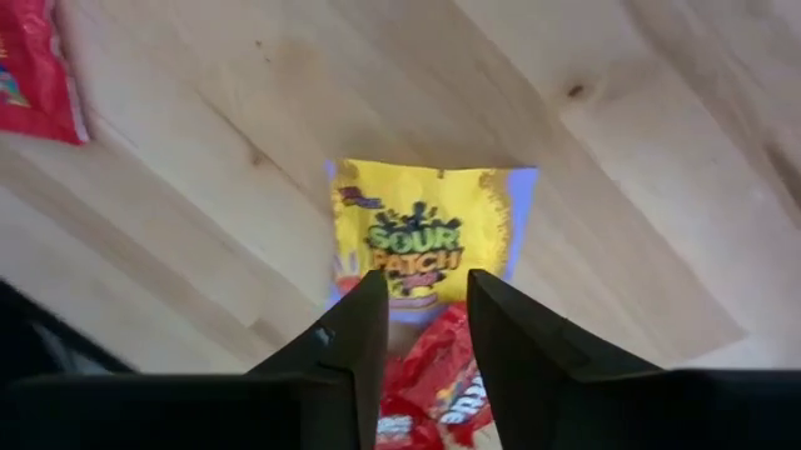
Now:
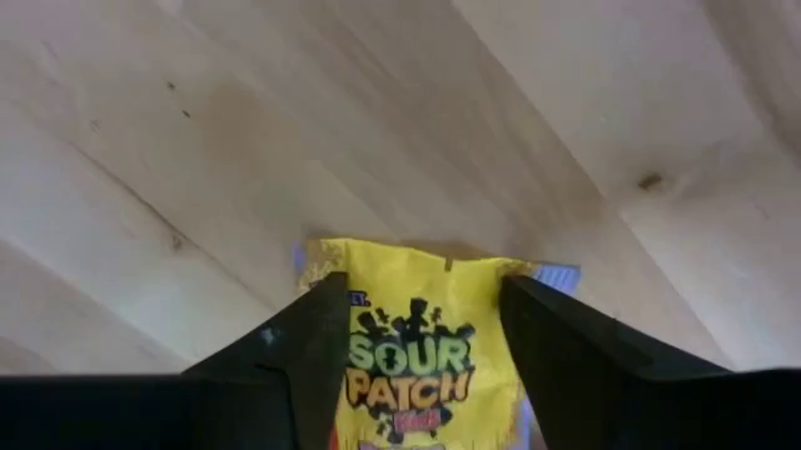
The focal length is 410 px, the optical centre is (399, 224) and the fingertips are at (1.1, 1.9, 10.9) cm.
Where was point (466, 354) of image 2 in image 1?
[455, 239]
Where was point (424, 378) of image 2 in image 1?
[425, 253]
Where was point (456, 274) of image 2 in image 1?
[447, 180]
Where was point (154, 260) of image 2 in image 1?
[241, 174]
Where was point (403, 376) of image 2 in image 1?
[410, 253]
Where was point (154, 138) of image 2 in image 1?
[246, 80]
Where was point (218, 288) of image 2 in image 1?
[283, 192]
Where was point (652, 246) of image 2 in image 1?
[587, 143]
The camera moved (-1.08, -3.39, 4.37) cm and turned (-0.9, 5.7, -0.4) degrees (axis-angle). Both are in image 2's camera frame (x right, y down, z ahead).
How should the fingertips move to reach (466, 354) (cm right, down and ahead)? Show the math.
Match in image 1: (455, 239)
Lens distortion: small
Without the rotation = (455, 239) rotated by (0.9, -5.7, 0.4) degrees = (414, 233)
Parallax in y = 233 - 354 = -121 px
Pixels from centre = 233 - 224 = 9 px
Depth = (focal length * move down - pixels from centre * move ahead) / parallax = (410 * (-3.39) - 9 * 4.37) / (-121) = (-1389.9 - 39.33) / (-121) = -1429.23 / (-121) = 11.8 cm
Right of the camera = (x - centre x) * depth / focal length = (466 - 399) * 11.8 / 410 = 1.9 cm
Down from the camera = (y - centre y) * depth / focal length = (354 - 224) * 11.8 / 410 = 3.7 cm
Offset = (right, down, depth) - fingertips = (1.9, 3.7, 11.8) - (1.1, 1.9, 10.9) = (0.8, 1.8, 0.9) cm
Between the fingers? no
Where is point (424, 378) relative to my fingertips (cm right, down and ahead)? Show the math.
Match in image 1: (425, 253)
Lens distortion: small
Without the rotation = (425, 253) rotated by (0.9, -5.7, 0.4) degrees = (384, 247)
Parallax in y = 247 - 378 = -131 px
Pixels from centre = 247 - 224 = 23 px
Depth = (focal length * move down - pixels from centre * move ahead) / parallax = (410 * (-3.39) - 23 * 4.37) / (-131) = (-1389.9 - 100.51) / (-131) = -1490.41 / (-131) = 11.4 cm
Right of the camera = (x - centre x) * depth / focal length = (424 - 399) * 11.4 / 410 = 0.7 cm
Down from the camera = (y - centre y) * depth / focal length = (378 - 224) * 11.4 / 410 = 4.3 cm
Offset = (right, down, depth) - fingertips = (0.7, 4.3, 11.4) - (1.1, 1.9, 10.9) = (-0.4, 2.4, 0.5) cm
Between the fingers? no
